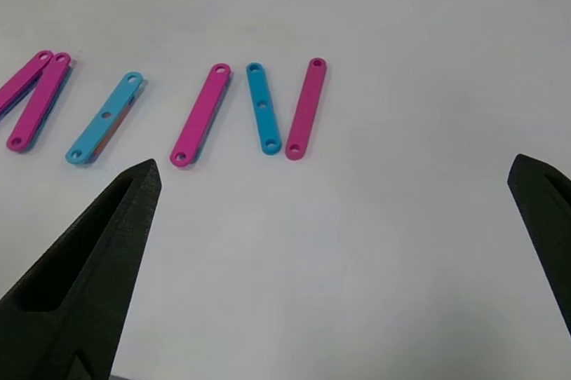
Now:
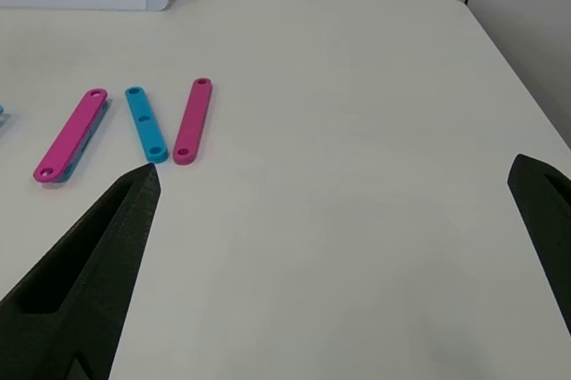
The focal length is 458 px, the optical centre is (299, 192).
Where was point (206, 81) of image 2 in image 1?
[321, 63]
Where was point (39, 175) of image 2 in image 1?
[174, 159]
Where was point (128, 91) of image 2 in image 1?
[248, 67]
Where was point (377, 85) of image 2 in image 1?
[492, 84]
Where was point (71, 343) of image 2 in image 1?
on the gripper
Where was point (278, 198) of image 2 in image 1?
[373, 212]
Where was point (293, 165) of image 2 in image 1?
[392, 176]
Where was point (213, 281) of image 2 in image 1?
[310, 288]
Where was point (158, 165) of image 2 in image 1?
[272, 158]
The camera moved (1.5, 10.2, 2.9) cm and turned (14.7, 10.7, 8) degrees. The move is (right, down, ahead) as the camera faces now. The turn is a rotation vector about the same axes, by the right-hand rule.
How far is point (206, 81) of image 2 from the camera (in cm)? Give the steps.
In image 1: (321, 63)
Lens distortion: small
Corrected for the turn = (321, 63) rotated by (-14.7, -10.7, -8) degrees = (226, 187)
Disparity in y = 187 − 81 = 106 px
Pixels from centre = 187 − 192 = -5 px
Depth = (focal length × move down − pixels from centre × move ahead) ÷ disparity = (458 × 10.2 − (-5) × 2.9) ÷ 106 = (4671.6 − (-14.5)) ÷ 106 = 4686.1 ÷ 106 = 44.2 cm
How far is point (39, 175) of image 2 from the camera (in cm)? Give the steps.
In image 1: (174, 159)
Lens distortion: small
Corrected for the turn = (174, 159) rotated by (-14.7, -10.7, -8) degrees = (77, 306)
Disparity in y = 306 − 175 = 131 px
Pixels from centre = 306 − 192 = 114 px
Depth = (focal length × move down − pixels from centre × move ahead) ÷ disparity = (458 × 10.2 − 114 × 2.9) ÷ 131 = (4671.6 − 330.6) ÷ 131 = 4341 ÷ 131 = 33.1 cm
